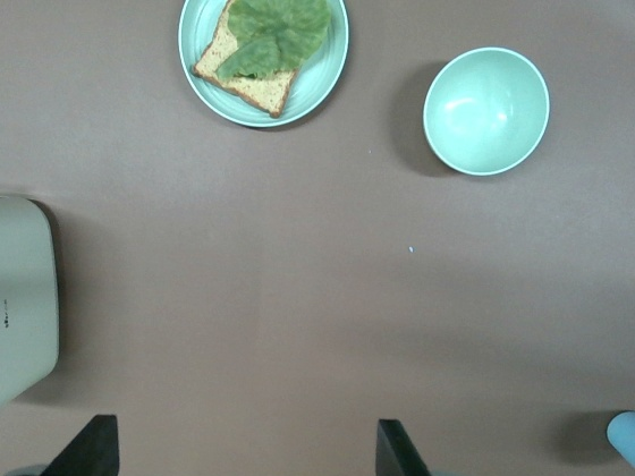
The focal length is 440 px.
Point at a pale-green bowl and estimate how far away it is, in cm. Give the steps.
Pixel: (488, 101)
Opposite edges: (486, 48), (486, 175)
Apparent size = 175 - 48 = 127 px
Physical size ~ 13.6 cm
Depth = focal length * physical size / apparent size = 440 * 13.6 / 127 = 47.1 cm
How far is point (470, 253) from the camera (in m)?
0.56
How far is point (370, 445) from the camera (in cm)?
60.8
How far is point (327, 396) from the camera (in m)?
0.60
